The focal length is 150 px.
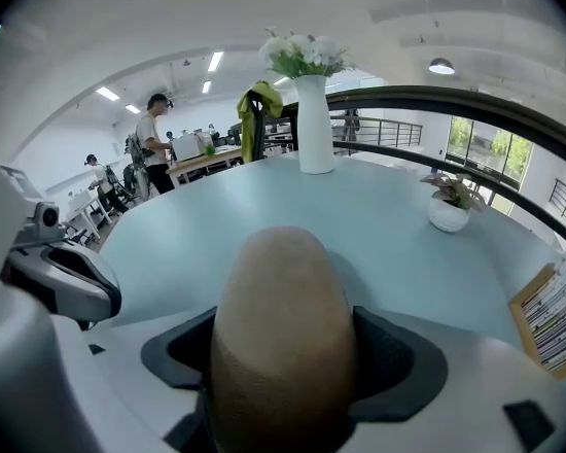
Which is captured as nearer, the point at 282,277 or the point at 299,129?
the point at 282,277

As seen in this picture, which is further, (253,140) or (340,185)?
(253,140)

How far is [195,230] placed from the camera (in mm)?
242

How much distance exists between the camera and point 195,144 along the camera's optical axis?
1.39m

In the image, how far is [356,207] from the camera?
0.23 m

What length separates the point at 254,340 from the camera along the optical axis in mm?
54

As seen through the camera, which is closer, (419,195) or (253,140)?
(419,195)

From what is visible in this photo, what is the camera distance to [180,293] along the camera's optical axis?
14.3 cm

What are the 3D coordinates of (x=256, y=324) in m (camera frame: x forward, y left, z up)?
(0.059, 0.011, -0.041)

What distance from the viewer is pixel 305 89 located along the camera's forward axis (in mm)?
284

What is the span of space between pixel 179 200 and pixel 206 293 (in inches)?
13.97

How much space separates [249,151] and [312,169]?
0.70 metres

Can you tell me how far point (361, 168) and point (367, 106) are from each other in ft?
1.04

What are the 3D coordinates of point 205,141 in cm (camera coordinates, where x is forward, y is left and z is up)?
(148.6, 84.7, 92.2)

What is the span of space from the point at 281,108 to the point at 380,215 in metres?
0.94

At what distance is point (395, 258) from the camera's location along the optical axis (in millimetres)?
139

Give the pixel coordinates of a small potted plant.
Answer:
[446, 209]

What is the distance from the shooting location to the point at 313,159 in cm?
36.4
